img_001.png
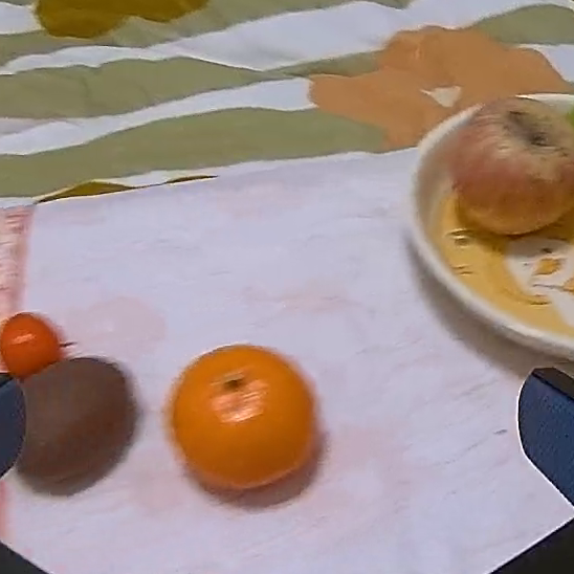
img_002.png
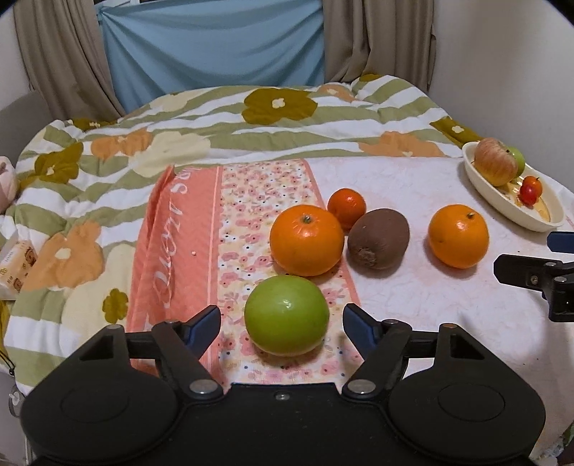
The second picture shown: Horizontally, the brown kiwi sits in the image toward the right.
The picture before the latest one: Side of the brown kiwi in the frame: left.
